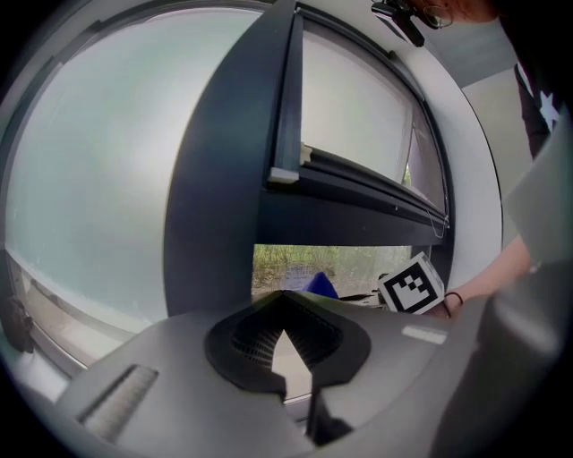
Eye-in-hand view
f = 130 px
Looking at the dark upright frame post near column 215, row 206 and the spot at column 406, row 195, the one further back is the spot at column 406, row 195.
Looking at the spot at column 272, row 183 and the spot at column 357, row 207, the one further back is the spot at column 357, row 207.
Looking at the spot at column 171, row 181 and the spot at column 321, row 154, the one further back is the spot at column 321, row 154.
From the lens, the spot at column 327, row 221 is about 184 millimetres away.
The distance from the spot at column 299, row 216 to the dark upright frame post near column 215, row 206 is 103 millimetres.
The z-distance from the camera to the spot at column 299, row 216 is 171 millimetres.
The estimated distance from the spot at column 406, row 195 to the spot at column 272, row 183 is 307 millimetres.
